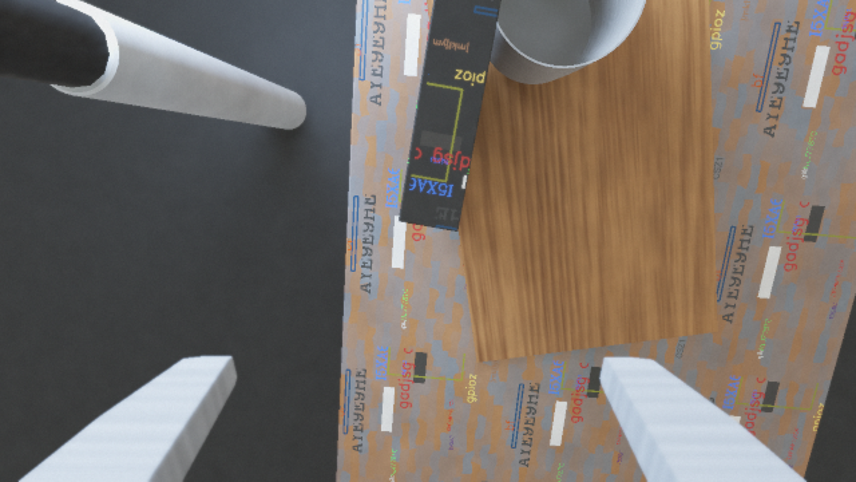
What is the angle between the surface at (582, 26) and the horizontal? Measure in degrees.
0°
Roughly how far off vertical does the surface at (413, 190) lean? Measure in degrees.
90°
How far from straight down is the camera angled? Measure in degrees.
11°
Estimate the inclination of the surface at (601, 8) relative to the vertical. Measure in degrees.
3°
